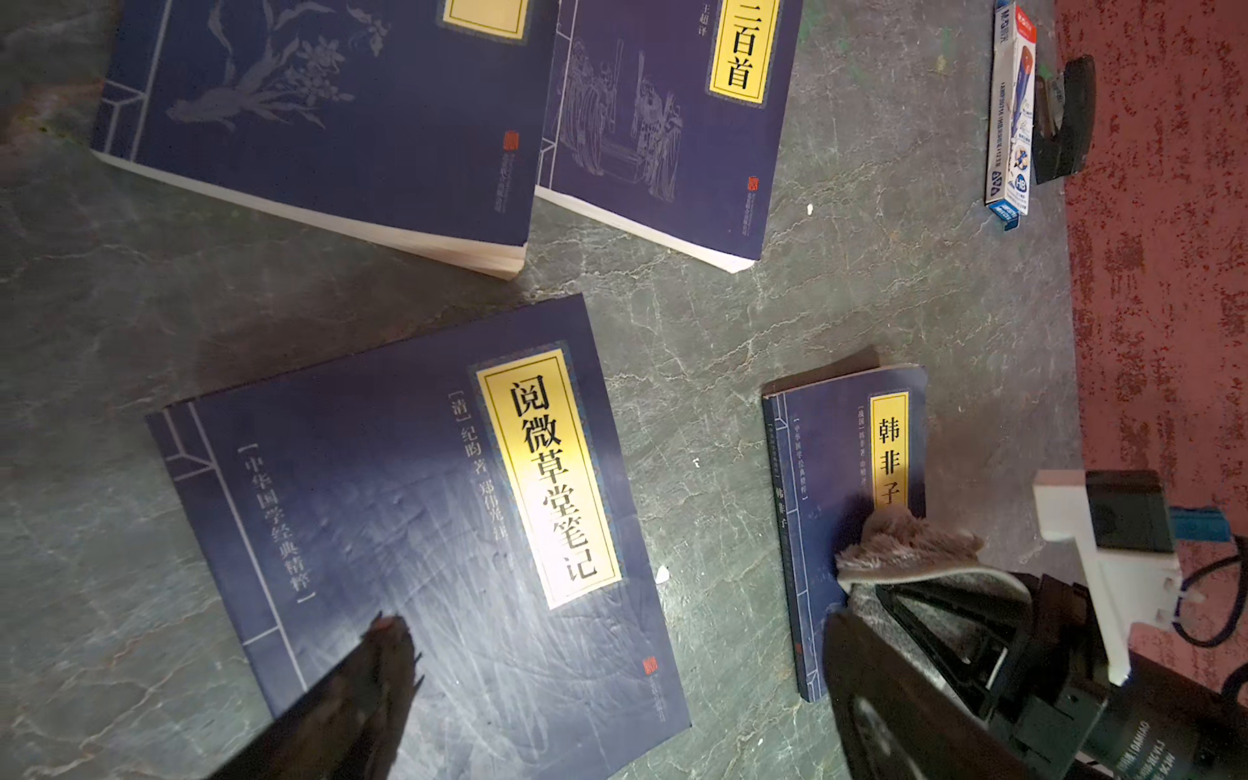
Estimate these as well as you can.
In reality, the yellow title label at (530, 402) is 2.9cm wide.
The yellow title label at (530, 402) lies at roughly 15.5cm from the camera.
Physically, the yellow title label at (530, 402) is about 9.0cm in length.
The distance between the lens and the cover at (357, 109) is 15.6cm.
